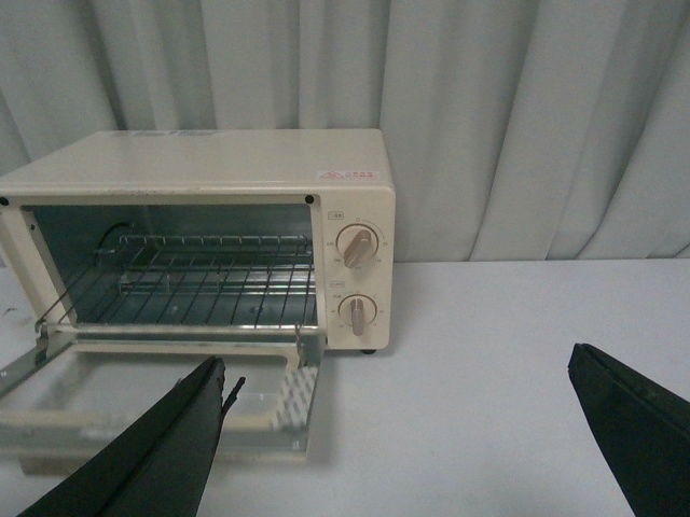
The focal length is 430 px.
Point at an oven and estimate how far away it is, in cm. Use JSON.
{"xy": [164, 250], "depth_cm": 56.9}
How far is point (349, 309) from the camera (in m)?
0.414
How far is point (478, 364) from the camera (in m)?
0.466
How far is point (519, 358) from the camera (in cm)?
47.5
